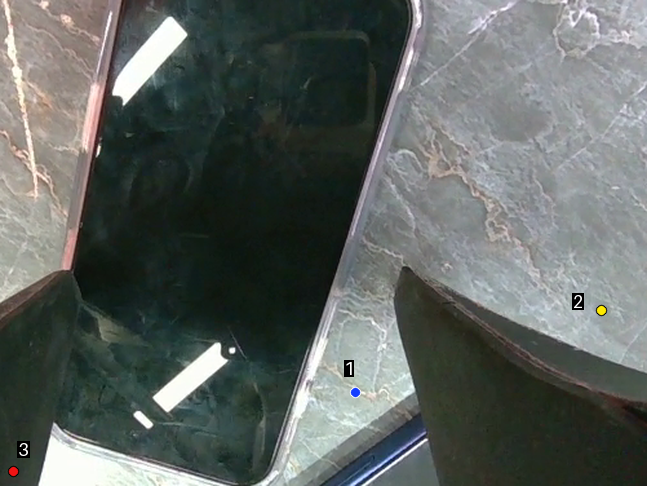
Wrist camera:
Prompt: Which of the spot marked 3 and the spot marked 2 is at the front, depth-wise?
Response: the spot marked 3

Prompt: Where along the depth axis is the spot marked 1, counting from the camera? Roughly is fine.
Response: 17 centimeters

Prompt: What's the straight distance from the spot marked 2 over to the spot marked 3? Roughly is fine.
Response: 15 centimeters

